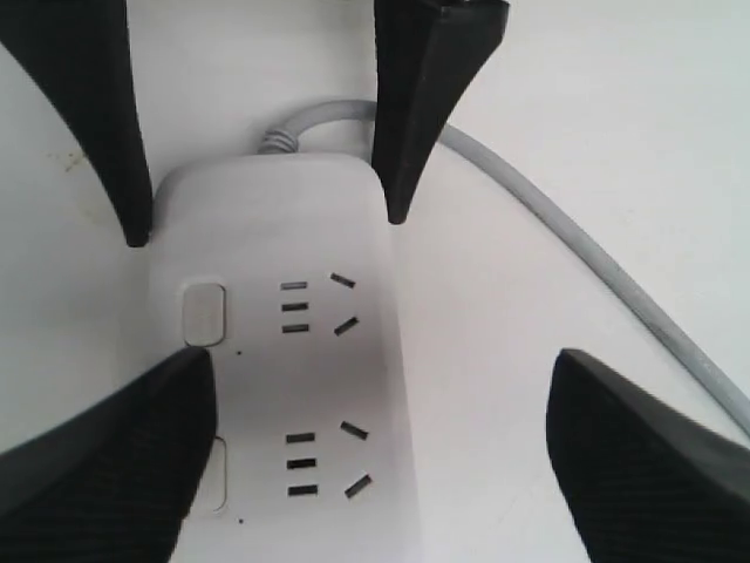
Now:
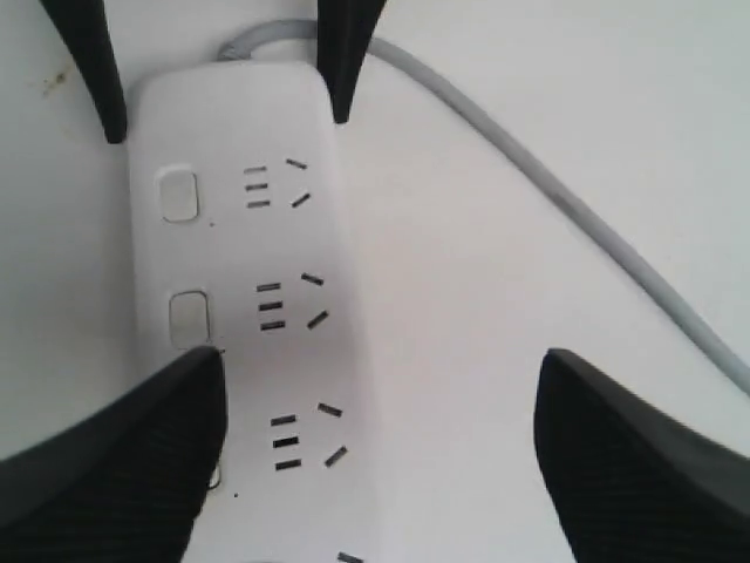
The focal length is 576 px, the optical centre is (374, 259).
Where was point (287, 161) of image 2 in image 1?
[332, 276]
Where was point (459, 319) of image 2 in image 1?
[525, 472]
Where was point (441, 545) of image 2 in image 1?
out of view
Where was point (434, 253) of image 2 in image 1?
[496, 385]
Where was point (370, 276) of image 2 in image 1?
[420, 408]
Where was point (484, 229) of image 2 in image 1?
hidden
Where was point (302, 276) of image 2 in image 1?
[340, 423]
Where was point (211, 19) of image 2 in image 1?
[259, 95]
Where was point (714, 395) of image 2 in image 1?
out of view
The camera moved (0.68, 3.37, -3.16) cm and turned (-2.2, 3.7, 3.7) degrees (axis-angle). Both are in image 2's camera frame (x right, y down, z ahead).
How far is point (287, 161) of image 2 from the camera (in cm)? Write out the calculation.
Same point in image 1: (332, 276)
Lens distortion: small
Corrected for the turn = (332, 276) rotated by (2.2, -3.7, -3.7) degrees = (295, 258)
Parallax in y = 258 - 161 = 97 px
Pixels from centre = 258 - 259 = -1 px
Depth = (focal length × move down - pixels from centre × move ahead) / parallax = (576 × 3.37 - (-1) × (-3.16)) / 97 = (1941.12 - 3.16) / 97 = 1937.96 / 97 = 20.0 cm
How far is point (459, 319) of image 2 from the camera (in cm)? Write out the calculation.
Same point in image 1: (525, 472)
Lens distortion: small
Corrected for the turn = (525, 472) rotated by (2.2, -3.7, -3.7) degrees = (496, 436)
Parallax in y = 436 - 319 = 117 px
Pixels from centre = 436 - 259 = 177 px
Depth = (focal length × move down - pixels from centre × move ahead) / parallax = (576 × 3.37 - 177 × (-3.16)) / 117 = (1941.12 - (-559.32)) / 117 = 2500.44 / 117 = 21.4 cm
